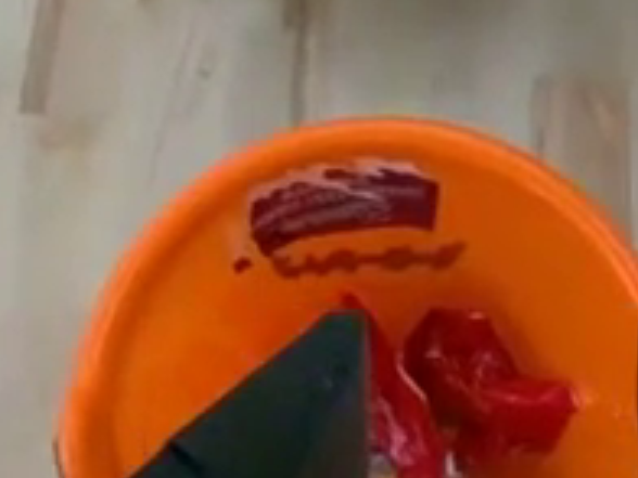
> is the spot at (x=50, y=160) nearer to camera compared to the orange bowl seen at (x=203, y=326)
No
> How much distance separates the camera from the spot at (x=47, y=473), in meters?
0.416 m
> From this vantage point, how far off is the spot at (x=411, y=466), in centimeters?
36.7 cm
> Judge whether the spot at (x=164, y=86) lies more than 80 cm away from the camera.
No
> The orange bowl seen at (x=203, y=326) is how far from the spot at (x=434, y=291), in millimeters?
90 mm
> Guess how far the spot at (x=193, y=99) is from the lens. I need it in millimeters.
456 mm
